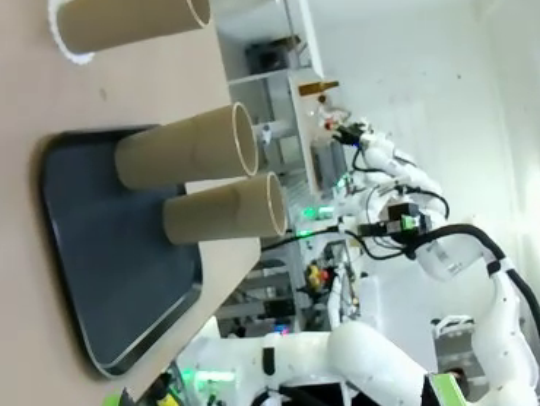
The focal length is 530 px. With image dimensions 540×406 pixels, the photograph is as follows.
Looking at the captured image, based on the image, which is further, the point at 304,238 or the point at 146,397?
the point at 304,238

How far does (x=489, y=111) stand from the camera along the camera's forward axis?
199.04 inches

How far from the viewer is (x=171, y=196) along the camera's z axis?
30.09 inches

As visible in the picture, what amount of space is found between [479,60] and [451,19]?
1.649 feet

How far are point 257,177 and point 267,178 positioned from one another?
14 mm

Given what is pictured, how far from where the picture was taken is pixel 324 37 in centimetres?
532.0

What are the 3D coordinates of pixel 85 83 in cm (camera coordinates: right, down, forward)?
(-21.5, -13.9, 58.6)

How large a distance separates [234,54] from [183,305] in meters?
3.791

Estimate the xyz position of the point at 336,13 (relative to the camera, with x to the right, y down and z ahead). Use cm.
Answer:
(61.0, -171.1, 460.2)

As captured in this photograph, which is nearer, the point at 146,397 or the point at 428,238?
the point at 146,397

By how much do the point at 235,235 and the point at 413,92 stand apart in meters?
4.922

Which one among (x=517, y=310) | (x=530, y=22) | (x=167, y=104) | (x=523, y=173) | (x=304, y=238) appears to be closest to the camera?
(x=167, y=104)

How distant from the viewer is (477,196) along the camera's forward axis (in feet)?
17.122

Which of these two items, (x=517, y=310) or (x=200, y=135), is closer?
(x=200, y=135)

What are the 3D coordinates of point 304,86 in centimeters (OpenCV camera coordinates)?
(15.8, -53.0, 239.2)

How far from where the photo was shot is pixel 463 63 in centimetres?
506.1

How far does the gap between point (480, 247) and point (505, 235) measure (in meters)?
4.602

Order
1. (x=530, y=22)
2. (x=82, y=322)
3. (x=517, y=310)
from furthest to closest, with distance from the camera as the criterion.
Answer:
(x=530, y=22) > (x=517, y=310) > (x=82, y=322)

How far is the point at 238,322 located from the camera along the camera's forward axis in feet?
9.074

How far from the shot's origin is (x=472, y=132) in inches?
202.43

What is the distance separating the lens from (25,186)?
17.87 inches

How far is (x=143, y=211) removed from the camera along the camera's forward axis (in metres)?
0.677

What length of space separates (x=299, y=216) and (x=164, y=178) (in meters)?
2.105
